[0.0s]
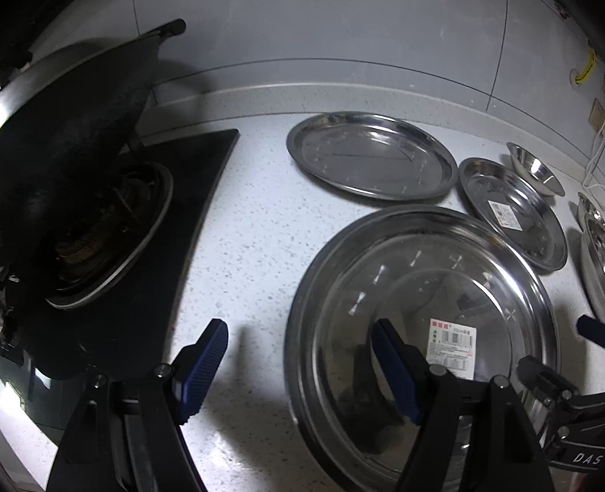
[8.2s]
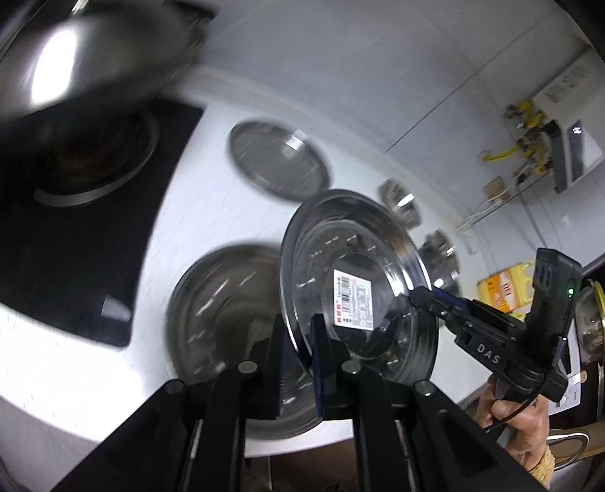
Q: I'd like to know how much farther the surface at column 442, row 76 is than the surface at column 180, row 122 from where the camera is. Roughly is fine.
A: 0.05 m
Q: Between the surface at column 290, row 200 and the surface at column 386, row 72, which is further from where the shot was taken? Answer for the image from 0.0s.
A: The surface at column 386, row 72
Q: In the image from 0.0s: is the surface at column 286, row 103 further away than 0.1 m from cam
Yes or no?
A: Yes
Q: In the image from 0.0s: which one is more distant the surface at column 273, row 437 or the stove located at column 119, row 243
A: The stove located at column 119, row 243
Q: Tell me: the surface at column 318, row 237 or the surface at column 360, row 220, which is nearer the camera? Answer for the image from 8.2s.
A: The surface at column 318, row 237
